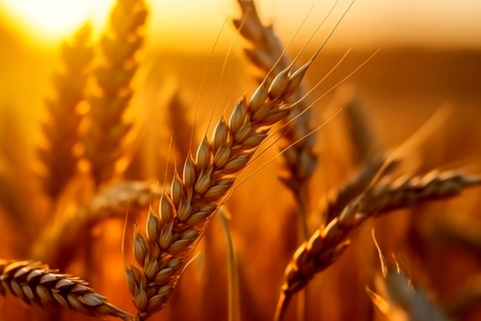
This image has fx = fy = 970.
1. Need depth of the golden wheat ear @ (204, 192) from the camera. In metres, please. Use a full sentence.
Measured from the camera, the golden wheat ear @ (204, 192) is 0.288m away.
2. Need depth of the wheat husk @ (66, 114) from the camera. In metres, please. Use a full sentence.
Measured from the camera, the wheat husk @ (66, 114) is 0.439m away.
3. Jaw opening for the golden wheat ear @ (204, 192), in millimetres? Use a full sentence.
The golden wheat ear @ (204, 192) measures 16mm across.
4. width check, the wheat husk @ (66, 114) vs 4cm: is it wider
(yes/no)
No.
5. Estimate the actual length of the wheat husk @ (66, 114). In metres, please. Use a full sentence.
From one end to the other, the wheat husk @ (66, 114) is roughly 0.080m.
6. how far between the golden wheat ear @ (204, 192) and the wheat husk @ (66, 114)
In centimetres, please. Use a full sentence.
The direct distance between the golden wheat ear @ (204, 192) and the wheat husk @ (66, 114) works out to 16.8cm.
